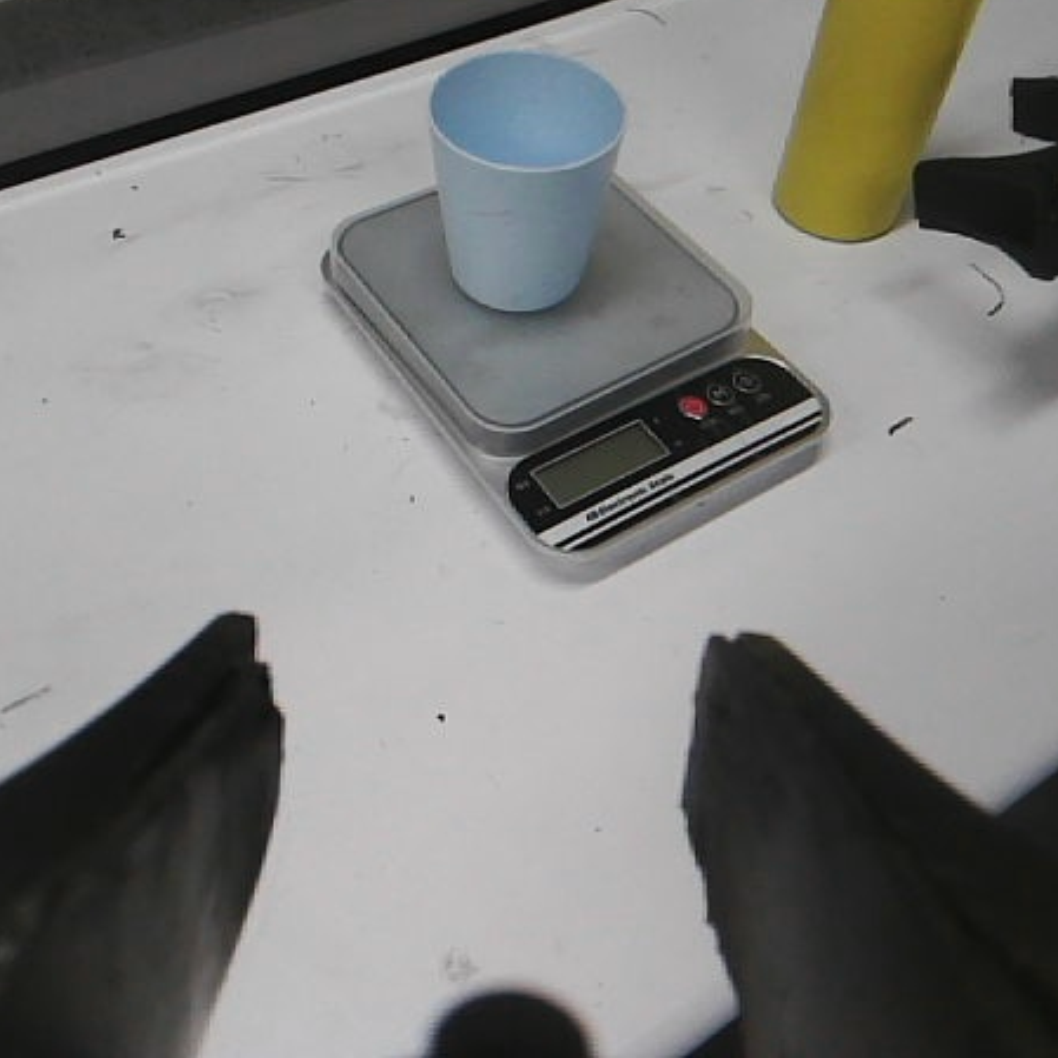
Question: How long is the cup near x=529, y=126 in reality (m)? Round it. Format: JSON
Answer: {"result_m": 0.10}

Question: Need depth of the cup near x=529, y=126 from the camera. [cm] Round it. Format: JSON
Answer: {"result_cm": 47}

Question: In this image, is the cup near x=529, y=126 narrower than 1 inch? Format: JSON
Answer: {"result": false}

